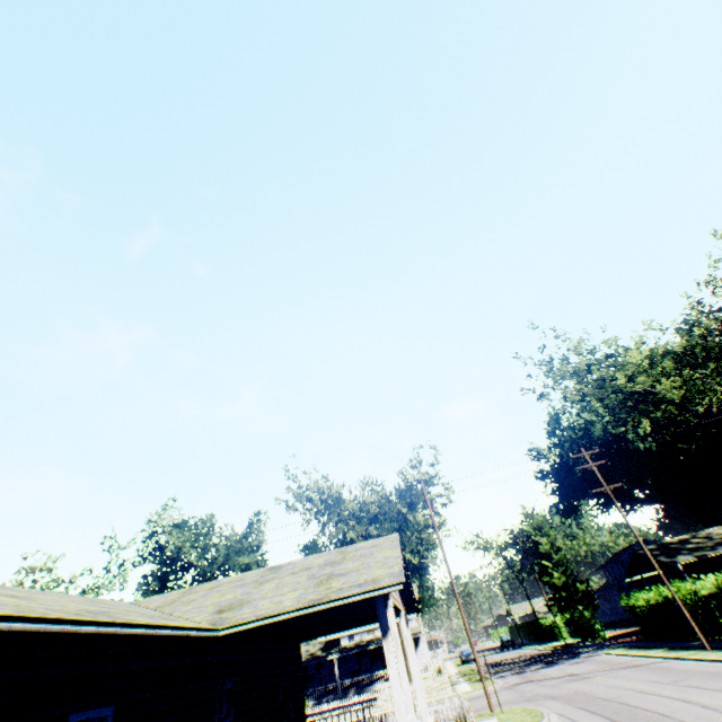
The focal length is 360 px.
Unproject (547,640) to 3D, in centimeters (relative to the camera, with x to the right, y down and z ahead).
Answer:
(2780, 4157, 5375)

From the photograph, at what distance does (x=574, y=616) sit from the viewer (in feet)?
134

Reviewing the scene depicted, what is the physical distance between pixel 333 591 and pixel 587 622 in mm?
46318

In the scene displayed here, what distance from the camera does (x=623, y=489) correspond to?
59.0 meters

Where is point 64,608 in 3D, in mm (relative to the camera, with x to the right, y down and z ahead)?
(-4980, 4164, 6070)

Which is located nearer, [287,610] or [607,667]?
[287,610]

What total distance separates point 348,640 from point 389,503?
20.8 m

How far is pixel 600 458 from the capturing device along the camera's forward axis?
6431cm

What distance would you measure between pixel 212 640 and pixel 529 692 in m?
21.4

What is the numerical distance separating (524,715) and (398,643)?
11.5m

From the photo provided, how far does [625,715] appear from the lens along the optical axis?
12.8 meters

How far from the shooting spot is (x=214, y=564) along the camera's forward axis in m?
68.9

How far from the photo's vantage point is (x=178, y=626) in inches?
269

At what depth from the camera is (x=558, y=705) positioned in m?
16.5

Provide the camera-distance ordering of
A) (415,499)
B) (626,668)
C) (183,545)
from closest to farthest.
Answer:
(626,668), (415,499), (183,545)

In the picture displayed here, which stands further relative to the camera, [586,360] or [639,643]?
[586,360]

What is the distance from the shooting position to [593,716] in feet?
44.3

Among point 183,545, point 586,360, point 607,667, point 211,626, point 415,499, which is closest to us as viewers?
point 211,626

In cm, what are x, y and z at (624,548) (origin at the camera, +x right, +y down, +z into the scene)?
(5090, 3629, 6975)

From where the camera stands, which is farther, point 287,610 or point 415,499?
point 415,499

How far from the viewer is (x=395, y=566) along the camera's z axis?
9.40 metres

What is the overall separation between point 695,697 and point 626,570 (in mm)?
34963

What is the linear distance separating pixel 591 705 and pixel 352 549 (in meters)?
12.7
